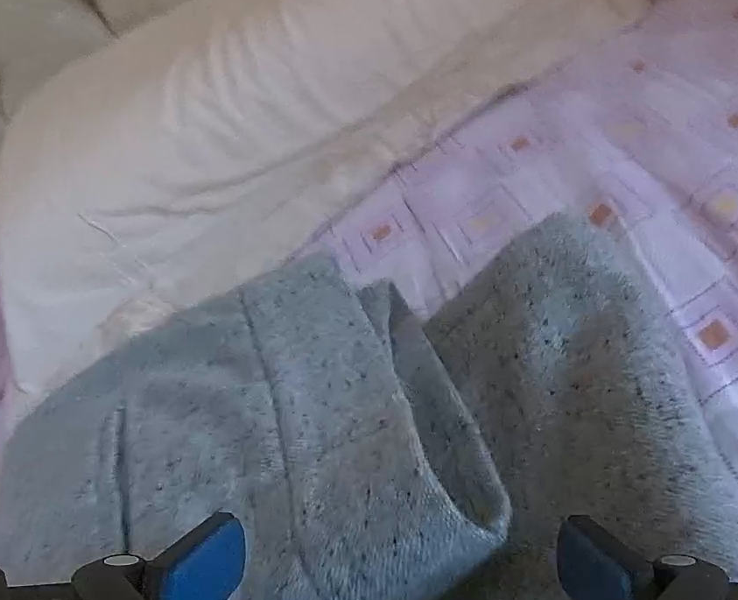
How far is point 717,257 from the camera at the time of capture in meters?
0.234

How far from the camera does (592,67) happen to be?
0.381m

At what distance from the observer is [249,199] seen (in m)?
0.432

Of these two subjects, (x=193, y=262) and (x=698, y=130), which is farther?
(x=193, y=262)

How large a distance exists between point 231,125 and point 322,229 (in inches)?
3.80

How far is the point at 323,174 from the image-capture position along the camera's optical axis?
43.2 centimetres

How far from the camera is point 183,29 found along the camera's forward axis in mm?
504

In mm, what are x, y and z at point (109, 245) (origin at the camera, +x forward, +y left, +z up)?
(417, 172, 39)

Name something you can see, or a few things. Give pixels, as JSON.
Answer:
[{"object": "pants", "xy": [319, 424]}]

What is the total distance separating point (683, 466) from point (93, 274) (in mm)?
381

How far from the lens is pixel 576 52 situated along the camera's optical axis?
0.402 metres

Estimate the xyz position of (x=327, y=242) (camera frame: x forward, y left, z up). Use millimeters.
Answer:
(391, 24, 34)

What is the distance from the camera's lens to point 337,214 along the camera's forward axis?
408 mm

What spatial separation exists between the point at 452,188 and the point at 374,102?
0.363ft

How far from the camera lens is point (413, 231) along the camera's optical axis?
352mm

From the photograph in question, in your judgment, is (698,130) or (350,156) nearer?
(698,130)

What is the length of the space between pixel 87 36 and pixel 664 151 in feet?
2.269

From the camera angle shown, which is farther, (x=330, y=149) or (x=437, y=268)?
(x=330, y=149)
